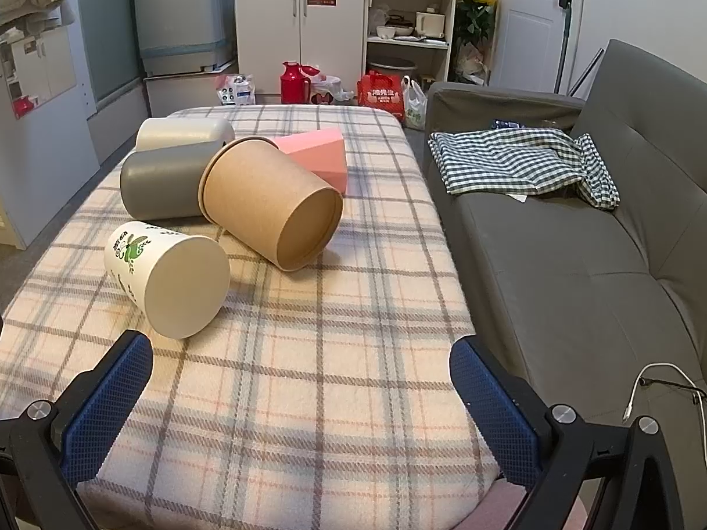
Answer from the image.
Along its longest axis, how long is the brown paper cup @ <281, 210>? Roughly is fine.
12 cm
